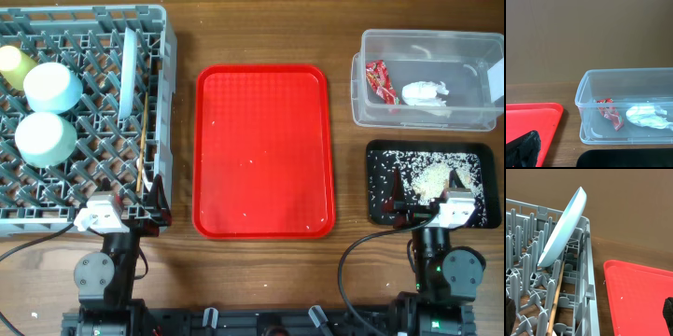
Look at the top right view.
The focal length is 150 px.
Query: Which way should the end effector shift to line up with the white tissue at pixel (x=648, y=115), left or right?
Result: Should be right.
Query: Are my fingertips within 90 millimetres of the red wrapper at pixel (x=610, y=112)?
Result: no
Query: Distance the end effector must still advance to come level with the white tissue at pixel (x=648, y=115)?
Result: 177 millimetres in the pointing direction.
